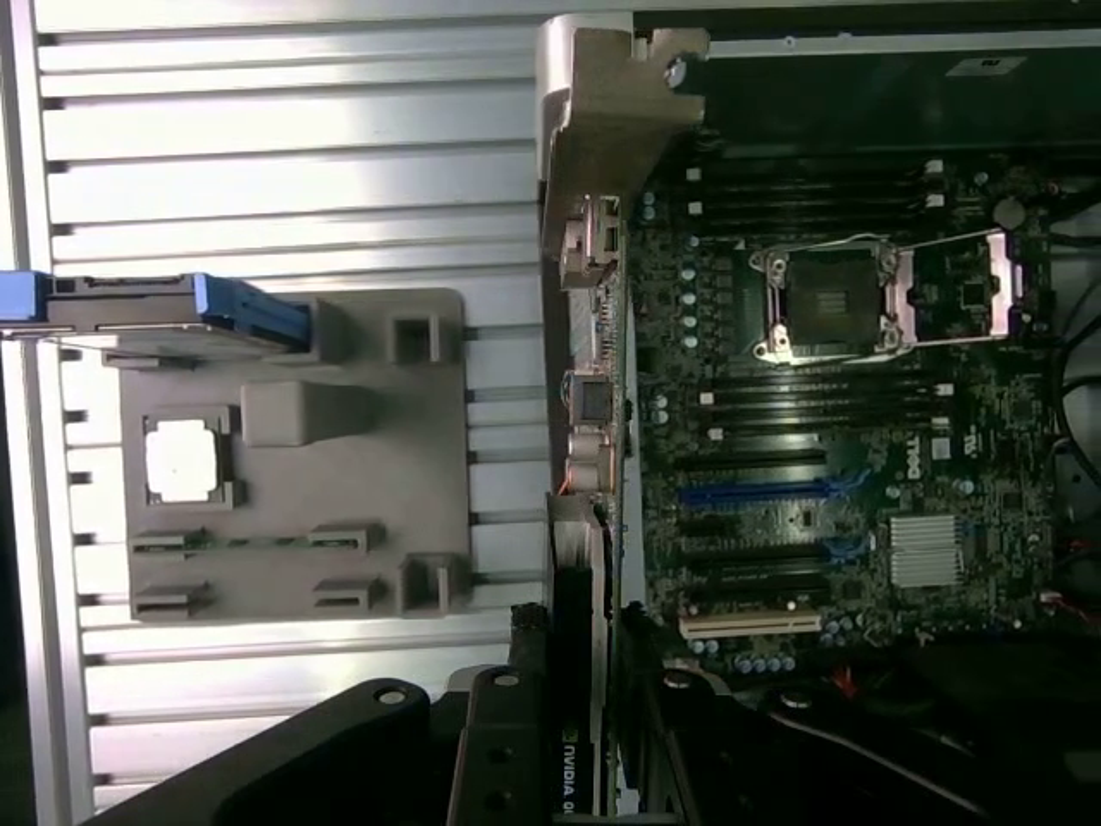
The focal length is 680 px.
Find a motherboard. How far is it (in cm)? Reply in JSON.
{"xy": [847, 420], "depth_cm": 42.3}
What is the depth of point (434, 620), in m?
0.442
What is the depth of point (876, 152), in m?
0.412
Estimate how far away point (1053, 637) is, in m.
0.416
